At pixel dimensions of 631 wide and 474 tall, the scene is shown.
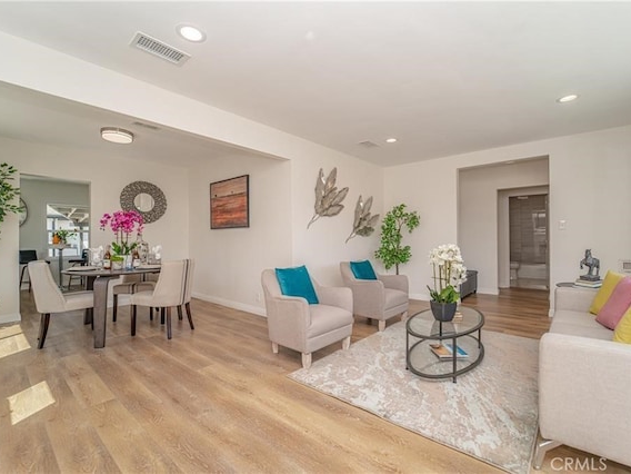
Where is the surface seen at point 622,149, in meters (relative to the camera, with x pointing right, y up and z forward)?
(4.00, 1.13, 3.80)

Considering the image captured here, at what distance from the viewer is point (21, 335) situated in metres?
3.64

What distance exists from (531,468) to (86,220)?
9.43 meters

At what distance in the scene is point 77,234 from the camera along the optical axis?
25.0 feet

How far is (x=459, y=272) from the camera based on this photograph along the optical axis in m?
2.61

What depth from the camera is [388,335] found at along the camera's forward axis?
348 cm

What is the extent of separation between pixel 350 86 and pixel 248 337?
113 inches

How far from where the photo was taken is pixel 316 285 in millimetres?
3444

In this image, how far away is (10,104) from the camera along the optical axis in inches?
126

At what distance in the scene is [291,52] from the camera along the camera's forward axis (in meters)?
2.25

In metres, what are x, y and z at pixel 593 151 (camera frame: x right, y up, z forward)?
(3.79, 1.16, 3.98)

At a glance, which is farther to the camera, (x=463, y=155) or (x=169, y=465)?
(x=463, y=155)

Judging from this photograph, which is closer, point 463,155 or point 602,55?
point 602,55

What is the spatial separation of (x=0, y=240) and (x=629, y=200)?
333 inches

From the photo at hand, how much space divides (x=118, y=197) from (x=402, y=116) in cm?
481

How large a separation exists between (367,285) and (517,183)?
414 cm

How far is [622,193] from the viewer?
12.5ft

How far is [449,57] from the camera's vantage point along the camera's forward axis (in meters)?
2.29

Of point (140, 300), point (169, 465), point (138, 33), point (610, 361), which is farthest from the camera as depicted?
point (140, 300)

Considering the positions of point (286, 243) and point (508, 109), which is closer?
point (508, 109)

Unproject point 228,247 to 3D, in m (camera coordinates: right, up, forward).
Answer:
(-1.48, -0.18, 5.15)

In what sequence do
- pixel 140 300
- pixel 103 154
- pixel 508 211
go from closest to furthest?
pixel 140 300, pixel 103 154, pixel 508 211

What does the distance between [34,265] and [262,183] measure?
2724mm
